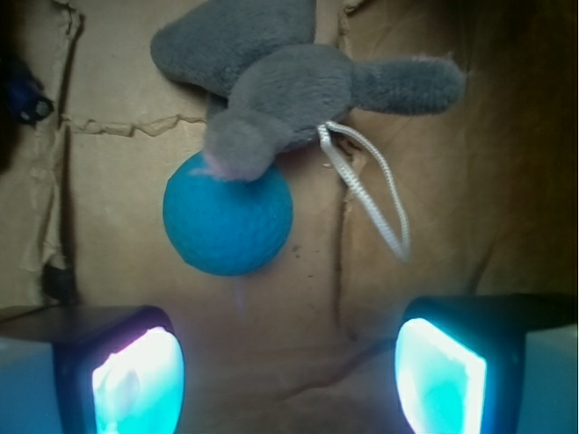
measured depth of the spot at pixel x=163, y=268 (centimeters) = 11.4
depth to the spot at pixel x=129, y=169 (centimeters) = 11.0
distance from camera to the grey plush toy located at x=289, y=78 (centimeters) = 7.3
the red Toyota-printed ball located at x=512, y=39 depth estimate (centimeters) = No red Toyota-printed ball in view
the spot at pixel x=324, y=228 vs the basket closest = Basket not visible
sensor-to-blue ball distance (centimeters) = 8.2
